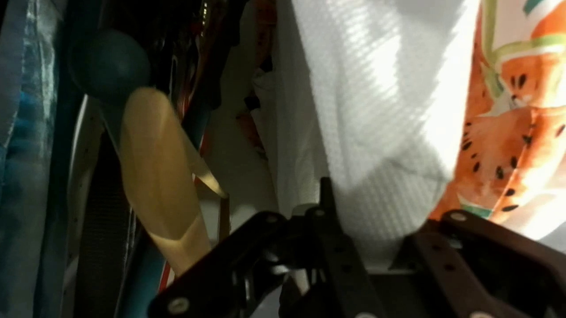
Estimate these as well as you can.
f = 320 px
Of the two, the spot at pixel (x=441, y=285) and the watermelon-print garment @ (x=500, y=168), the one nearest the camera is the spot at pixel (x=441, y=285).
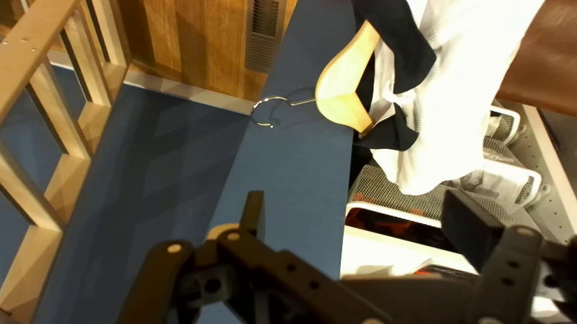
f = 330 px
Of the two, the spot at pixel (x=98, y=263) and the spot at pixel (x=428, y=49), the one nearest the camera is the spot at pixel (x=428, y=49).
